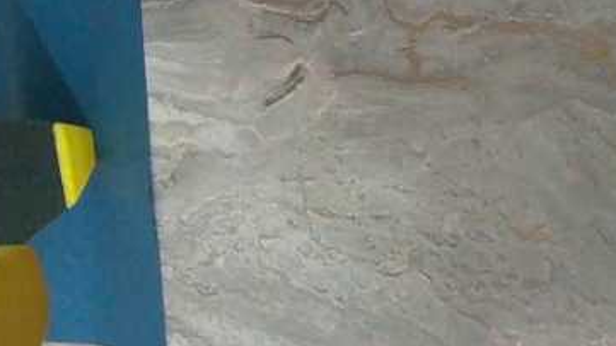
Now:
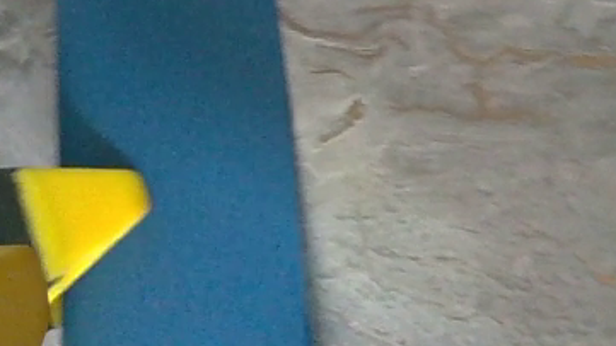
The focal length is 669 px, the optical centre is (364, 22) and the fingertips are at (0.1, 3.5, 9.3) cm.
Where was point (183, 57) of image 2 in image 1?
[132, 21]
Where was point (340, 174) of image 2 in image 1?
[282, 137]
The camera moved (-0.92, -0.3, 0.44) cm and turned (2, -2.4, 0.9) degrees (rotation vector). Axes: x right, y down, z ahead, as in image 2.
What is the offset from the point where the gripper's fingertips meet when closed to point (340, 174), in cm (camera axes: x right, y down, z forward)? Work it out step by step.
Match in image 1: (282, 137)
Lens distortion: small
With the camera's turn undone = (282, 137) rotated by (-2, 2.4, -0.9) degrees = (312, 162)
Disparity in x = 312 − 340 = -28 px
Pixels from centre = 312 − 364 = -52 px
Depth = (focal length × move right − pixels from centre × move ahead) ÷ disparity = (669 × (-0.92) − (-52) × 0.44) ÷ (-28) = (-615.48 − (-22.88)) ÷ (-28) = -592.6 ÷ (-28) = 21.2 cm
Right of the camera = (x − centre x) × depth ÷ focal length = (340 − 364) × 21.2 ÷ 669 = -0.8 cm
Down from the camera = (y − centre y) × depth ÷ focal length = (174 − 22) × 21.2 ÷ 669 = 4.8 cm
From the fingertips = (right, down, depth) − fingertips = (-0.8, 4.8, 21.2) − (0.1, 3.5, 9.3) = (-0.9, 1.3, 11.9) cm
Between the fingers? no
